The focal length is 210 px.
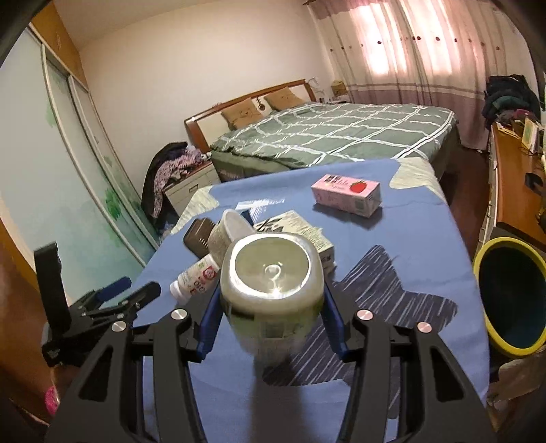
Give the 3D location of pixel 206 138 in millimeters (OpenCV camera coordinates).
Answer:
(-763, -1004, 2270)

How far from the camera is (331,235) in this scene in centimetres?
32.0

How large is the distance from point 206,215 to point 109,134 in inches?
89.27

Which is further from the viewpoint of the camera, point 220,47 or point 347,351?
point 220,47

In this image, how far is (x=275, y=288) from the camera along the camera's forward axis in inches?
3.50

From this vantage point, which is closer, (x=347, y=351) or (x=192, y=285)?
(x=347, y=351)

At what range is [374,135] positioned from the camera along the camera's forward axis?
3.686 feet

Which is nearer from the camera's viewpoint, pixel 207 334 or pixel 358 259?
pixel 207 334

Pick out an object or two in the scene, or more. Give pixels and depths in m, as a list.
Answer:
- green-and-white tube (271, 290): 0.088 m

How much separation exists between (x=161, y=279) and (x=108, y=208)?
1095 mm

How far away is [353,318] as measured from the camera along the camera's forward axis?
0.240ft

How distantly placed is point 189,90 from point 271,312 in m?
2.706

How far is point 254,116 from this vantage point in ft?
7.571

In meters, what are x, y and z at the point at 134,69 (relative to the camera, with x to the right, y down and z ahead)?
(-1.584, -1.789, 1.549)

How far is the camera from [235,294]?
87mm

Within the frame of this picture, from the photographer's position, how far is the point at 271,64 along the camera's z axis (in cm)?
236.9

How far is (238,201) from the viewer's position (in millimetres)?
514

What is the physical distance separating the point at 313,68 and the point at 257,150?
7.892ft
